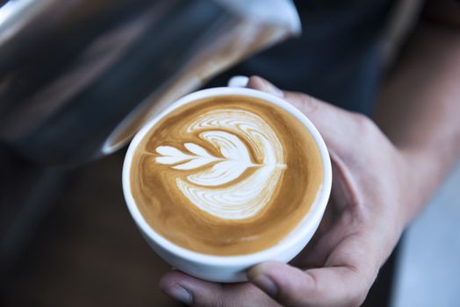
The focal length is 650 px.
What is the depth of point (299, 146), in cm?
33.9
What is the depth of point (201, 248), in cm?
30.5
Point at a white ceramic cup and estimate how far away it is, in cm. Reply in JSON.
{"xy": [231, 262], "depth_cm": 30.0}
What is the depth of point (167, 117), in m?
0.358
